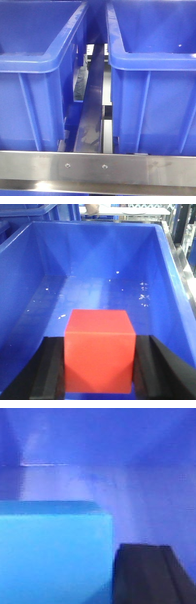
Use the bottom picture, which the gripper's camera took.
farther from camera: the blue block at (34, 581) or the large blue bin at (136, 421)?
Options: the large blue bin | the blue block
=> the large blue bin
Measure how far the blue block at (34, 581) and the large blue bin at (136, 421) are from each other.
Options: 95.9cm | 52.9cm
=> 52.9cm
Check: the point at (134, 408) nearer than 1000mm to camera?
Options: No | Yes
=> Yes
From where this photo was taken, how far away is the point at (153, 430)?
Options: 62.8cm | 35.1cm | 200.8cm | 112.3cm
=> 62.8cm
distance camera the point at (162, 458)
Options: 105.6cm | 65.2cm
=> 65.2cm
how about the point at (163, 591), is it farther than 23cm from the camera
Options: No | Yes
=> No
